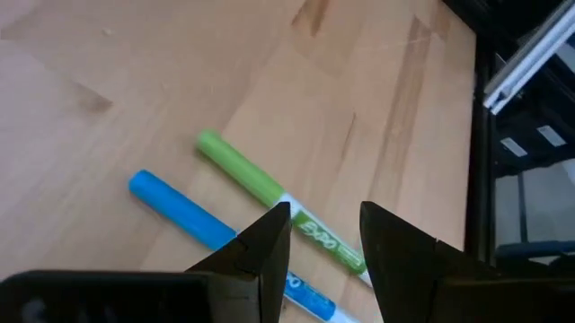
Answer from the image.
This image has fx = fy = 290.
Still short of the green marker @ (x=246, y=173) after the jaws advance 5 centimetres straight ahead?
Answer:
no
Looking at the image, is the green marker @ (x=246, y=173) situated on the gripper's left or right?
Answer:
left
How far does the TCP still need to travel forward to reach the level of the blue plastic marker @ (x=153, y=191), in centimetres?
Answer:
0.7 centimetres
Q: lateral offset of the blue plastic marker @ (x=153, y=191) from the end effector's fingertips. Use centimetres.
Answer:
left 6.4 centimetres
